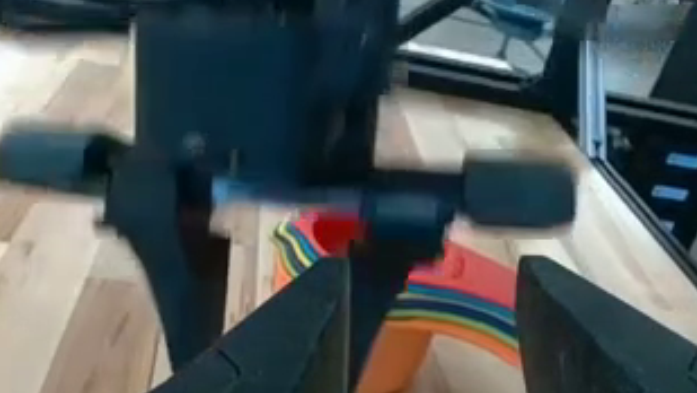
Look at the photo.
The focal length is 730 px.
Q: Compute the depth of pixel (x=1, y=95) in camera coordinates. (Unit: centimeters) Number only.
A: 55
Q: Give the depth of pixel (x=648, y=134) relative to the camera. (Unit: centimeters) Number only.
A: 83
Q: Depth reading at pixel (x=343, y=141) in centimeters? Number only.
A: 22
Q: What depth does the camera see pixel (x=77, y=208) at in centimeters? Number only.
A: 44
